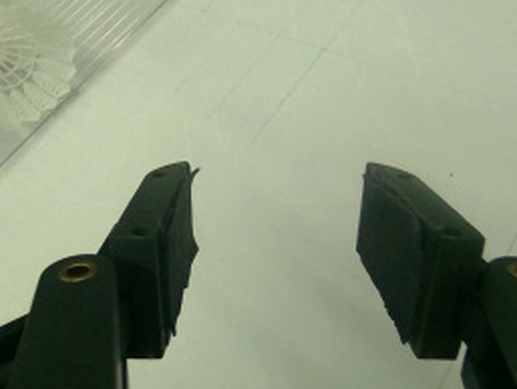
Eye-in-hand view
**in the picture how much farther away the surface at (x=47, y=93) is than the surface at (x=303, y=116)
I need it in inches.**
1.8 in.

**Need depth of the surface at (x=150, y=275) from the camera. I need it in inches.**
3.0 in.

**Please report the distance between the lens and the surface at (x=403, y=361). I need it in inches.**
6.2 in.

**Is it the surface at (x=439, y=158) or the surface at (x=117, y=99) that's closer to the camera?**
The surface at (x=439, y=158).

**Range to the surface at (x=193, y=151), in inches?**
8.8 in.

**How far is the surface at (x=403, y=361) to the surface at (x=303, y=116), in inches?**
4.7 in.

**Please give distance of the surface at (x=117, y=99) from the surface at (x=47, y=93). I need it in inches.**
2.0 in.

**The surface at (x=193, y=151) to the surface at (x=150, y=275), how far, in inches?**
6.0 in.

